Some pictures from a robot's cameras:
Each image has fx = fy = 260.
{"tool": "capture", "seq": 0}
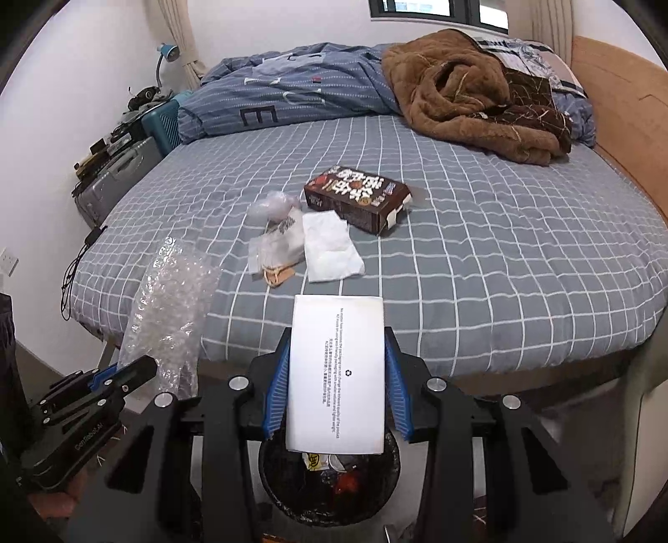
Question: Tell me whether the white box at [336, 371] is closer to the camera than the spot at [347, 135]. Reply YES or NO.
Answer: YES

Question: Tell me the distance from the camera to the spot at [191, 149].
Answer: about 900 millimeters

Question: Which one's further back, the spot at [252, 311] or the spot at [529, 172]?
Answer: the spot at [529, 172]

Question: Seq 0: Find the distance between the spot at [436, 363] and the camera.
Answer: about 281 millimeters

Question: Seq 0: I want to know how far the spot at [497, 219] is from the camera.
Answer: about 393 millimeters

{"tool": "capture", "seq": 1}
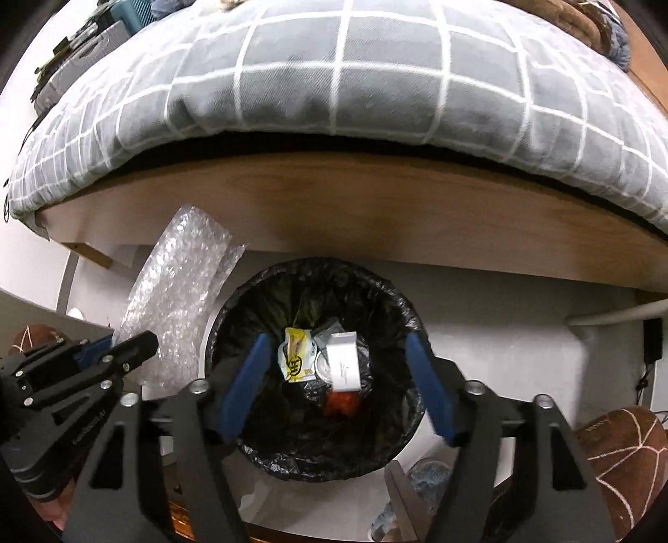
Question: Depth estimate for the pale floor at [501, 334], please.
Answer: about 507 millimeters

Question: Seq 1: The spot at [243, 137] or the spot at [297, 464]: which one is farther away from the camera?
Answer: the spot at [297, 464]

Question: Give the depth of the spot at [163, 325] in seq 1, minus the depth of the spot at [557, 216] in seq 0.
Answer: -230 millimeters

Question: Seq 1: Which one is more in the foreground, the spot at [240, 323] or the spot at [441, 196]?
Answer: the spot at [441, 196]

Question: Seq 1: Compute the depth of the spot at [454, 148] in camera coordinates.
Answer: about 122 millimeters

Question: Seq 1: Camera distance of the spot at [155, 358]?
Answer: about 144 millimeters

